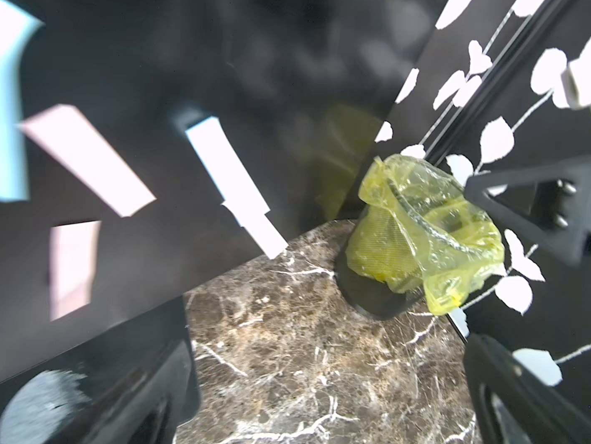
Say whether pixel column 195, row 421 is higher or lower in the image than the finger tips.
lower

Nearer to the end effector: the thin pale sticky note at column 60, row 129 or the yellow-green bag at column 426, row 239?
the thin pale sticky note

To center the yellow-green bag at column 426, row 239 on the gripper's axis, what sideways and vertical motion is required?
16.6 cm right and 17.3 cm down

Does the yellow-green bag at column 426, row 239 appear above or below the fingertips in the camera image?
above

